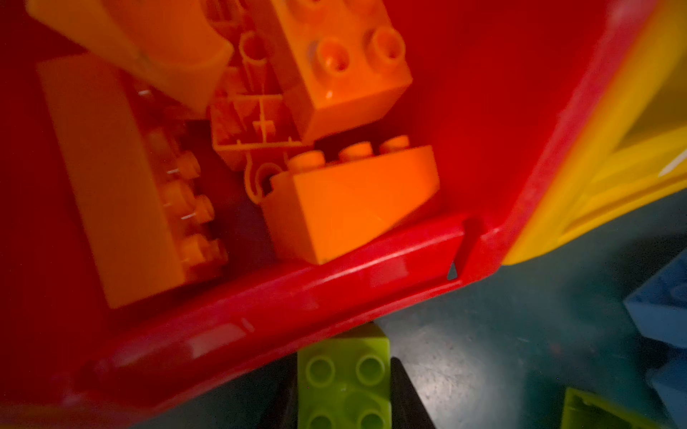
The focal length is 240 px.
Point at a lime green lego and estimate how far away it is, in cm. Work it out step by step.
Location: (344, 365)
Edge pixels: (297, 376), (389, 376)
Apparent size = 389 - 297 = 92 px
Physical size ≈ 3.0 cm
Depth = focal length * physical size / apparent size = 240 * 3.0 / 92 = 7.8 cm
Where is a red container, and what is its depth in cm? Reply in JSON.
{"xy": [530, 39], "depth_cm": 4.8}
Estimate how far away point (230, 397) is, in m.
0.09
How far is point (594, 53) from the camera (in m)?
0.04
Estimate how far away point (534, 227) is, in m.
0.07
